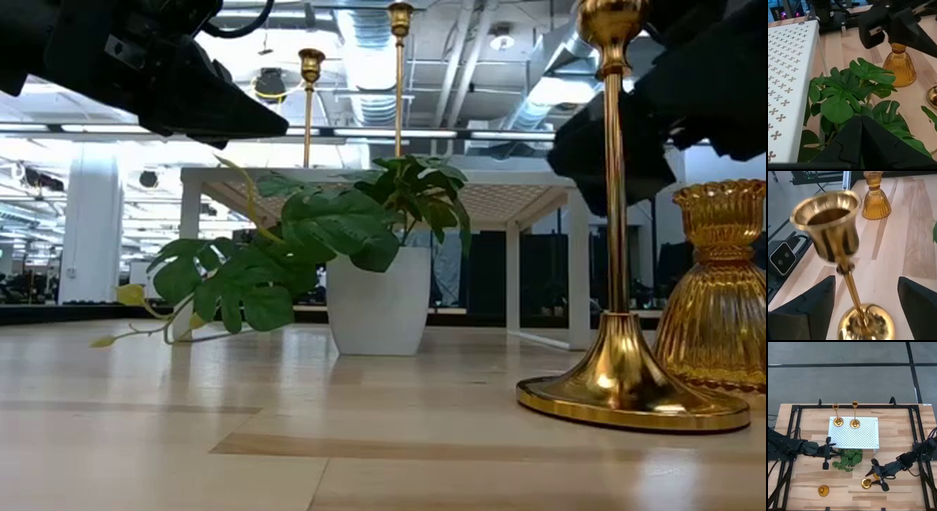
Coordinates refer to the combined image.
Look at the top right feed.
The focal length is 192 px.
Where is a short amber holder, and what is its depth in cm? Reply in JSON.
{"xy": [900, 64], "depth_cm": 36.7}
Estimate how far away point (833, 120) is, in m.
0.16
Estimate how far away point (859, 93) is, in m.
0.20
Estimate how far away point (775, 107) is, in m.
0.16
